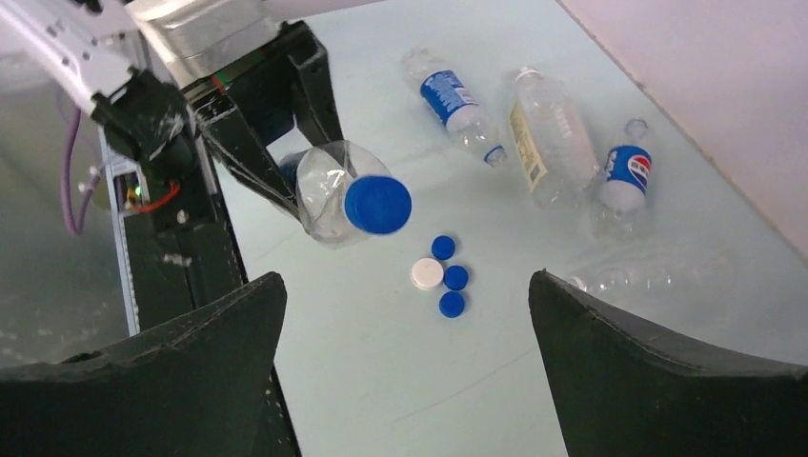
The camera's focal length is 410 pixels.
**Which way should I jog the tool to line it up with the white cap seen at x=428, y=268, left or right?**
The answer is right.

**How far to the left or right of where the gripper is pointing is the round blue plastic cap seen at x=444, y=243?**
It's 4.8 centimetres to the right.

**What forward advance puts the fingertips level with the round blue plastic cap seen at x=444, y=243?**
Approx. 24.0 centimetres.

**Approach-axis distance from fingertips to the white cap seen at x=428, y=268, please.**
Still 20.3 centimetres.

